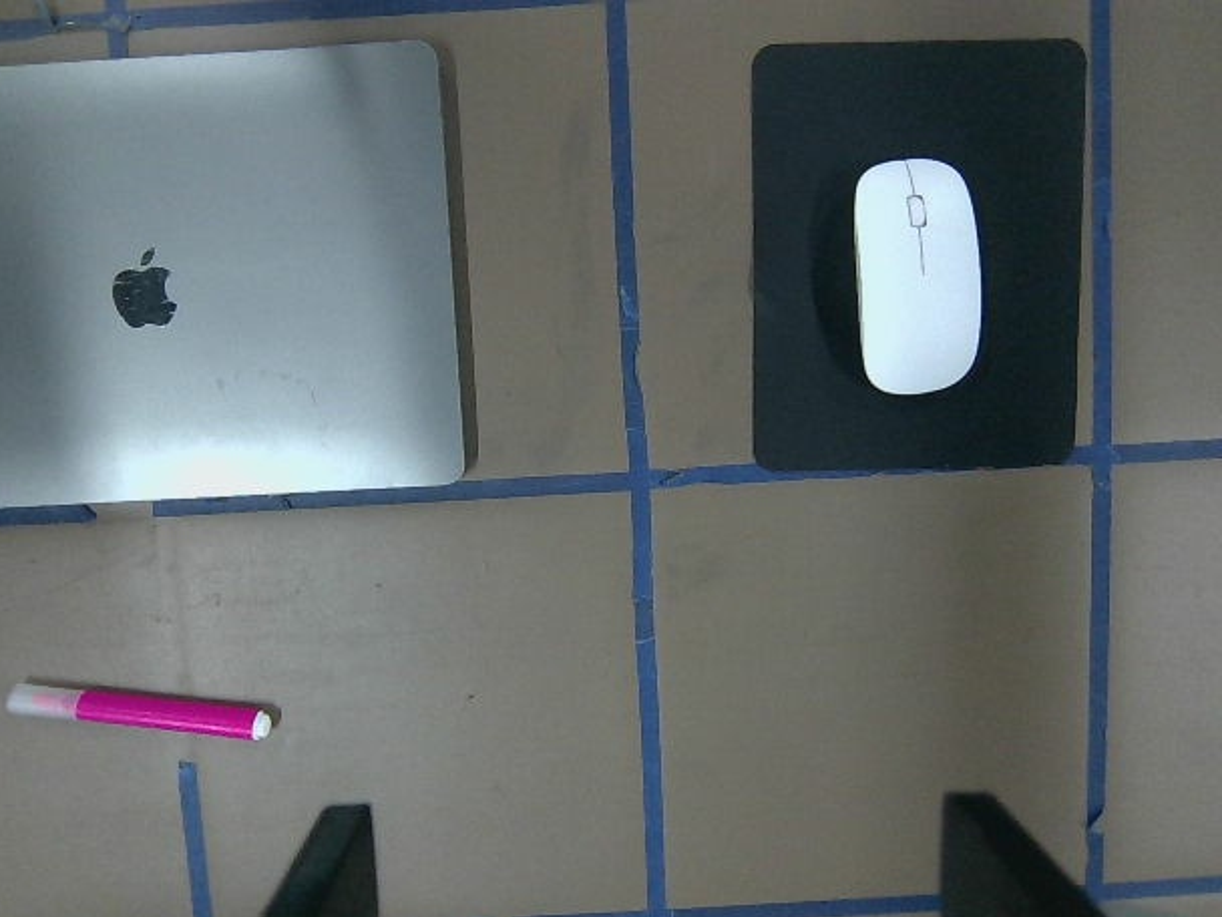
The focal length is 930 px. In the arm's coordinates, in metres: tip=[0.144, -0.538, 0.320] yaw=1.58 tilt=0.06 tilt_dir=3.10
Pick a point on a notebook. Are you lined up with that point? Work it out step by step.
Notebook: pixel (197, 276)
Spot straight below the gripper: (607, 563)
Gap right in the picture ~ -0.199 m
Gap up in the picture ~ 0.149 m
Picture right, in the arm's axes = (cos(yaw), sin(yaw)) = (cos(1.58), sin(1.58)) = (-0.009, 1.000)
Picture up, in the arm's axes = (-sin(yaw), cos(yaw)) = (-1.000, -0.009)
Move = gap right * picture right + gap up * picture up = -0.199 * (-0.009, 1.000) + 0.149 * (-1.000, -0.009) = (-0.147, -0.200) m
New position = tip + move = (0.144, -0.538) + (-0.147, -0.200) = (-0.003, -0.738) m
Length of the move = sqrt((-0.147)**2 + (-0.200)**2) = 0.248 m
Lined up (within 0.02 m)? 0.248 >= 0.02, so no
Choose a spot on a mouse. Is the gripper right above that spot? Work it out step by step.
Mouse: pixel (915, 220)
Spot straight below the gripper: (607, 563)
Gap right in the picture ~ 0.148 m
Gap up in the picture ~ 0.164 m
Picture right, in the arm's axes = (cos(yaw), sin(yaw)) = (cos(1.58), sin(1.58)) = (-0.009, 1.000)
Picture up, in the arm's axes = (-sin(yaw), cos(yaw)) = (-1.000, -0.009)
Move = gap right * picture right + gap up * picture up = 0.148 * (-0.009, 1.000) + 0.164 * (-1.000, -0.009) = (-0.165, 0.147) m
New position = tip + move = (0.144, -0.538) + (-0.165, 0.147) = (-0.021, -0.391) m
Length of the move = sqrt((-0.165)**2 + 0.147**2) = 0.221 m
Lined up (within 0.02 m)? 0.221 >= 0.02, so no
